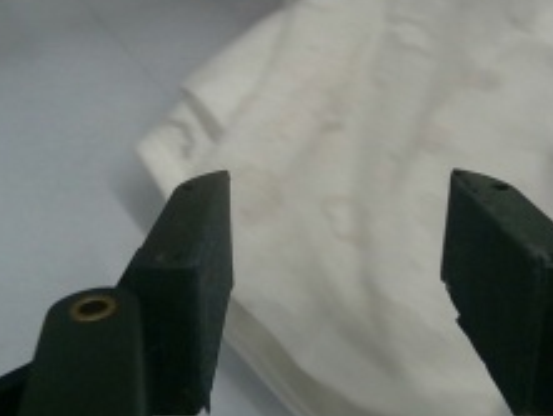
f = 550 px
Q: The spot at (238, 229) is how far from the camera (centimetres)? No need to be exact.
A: 18
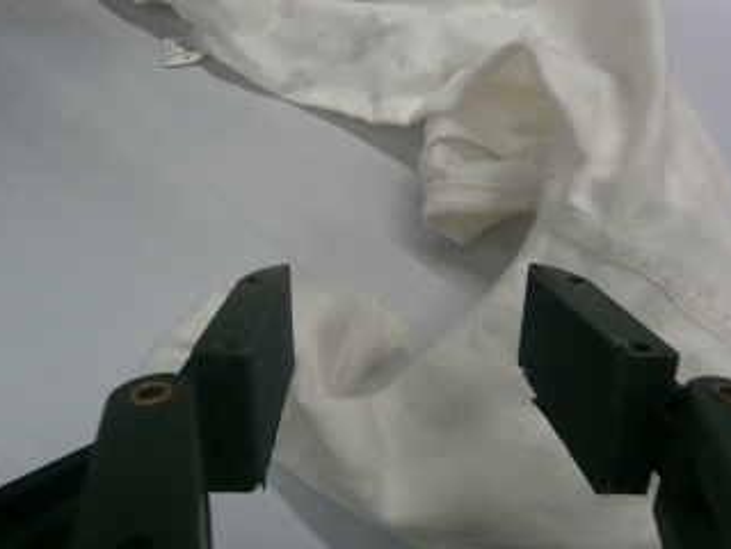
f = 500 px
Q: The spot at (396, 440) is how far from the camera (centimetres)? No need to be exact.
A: 14
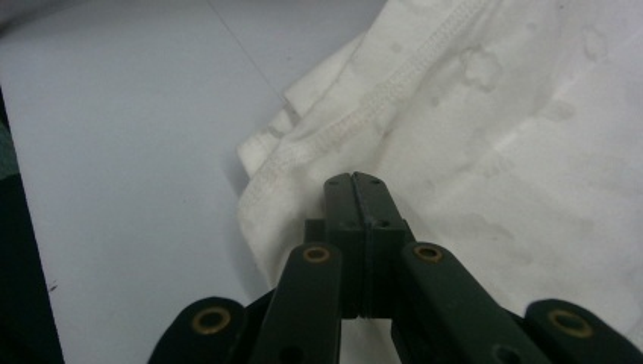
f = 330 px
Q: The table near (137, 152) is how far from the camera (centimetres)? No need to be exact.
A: 14
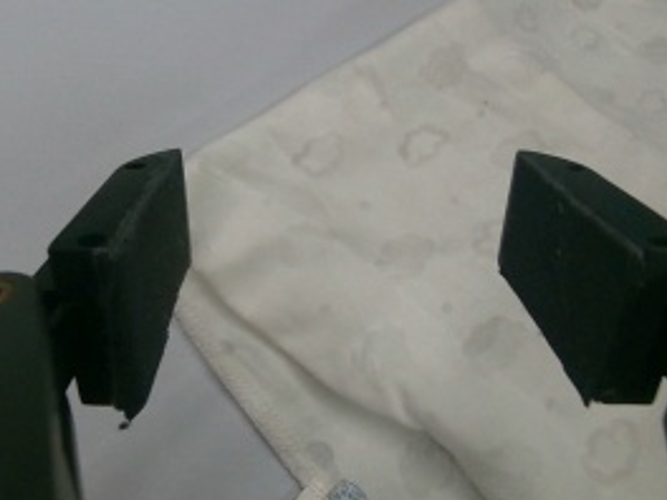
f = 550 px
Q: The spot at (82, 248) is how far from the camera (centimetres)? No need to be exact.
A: 7
